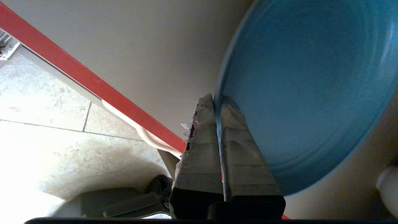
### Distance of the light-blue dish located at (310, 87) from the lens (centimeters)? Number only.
20.0

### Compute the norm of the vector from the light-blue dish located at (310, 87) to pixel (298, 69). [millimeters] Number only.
27

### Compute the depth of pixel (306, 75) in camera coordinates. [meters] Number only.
0.193

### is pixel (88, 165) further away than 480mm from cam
yes

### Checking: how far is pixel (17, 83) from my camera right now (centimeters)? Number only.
46.9

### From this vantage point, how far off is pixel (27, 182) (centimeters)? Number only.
55.3

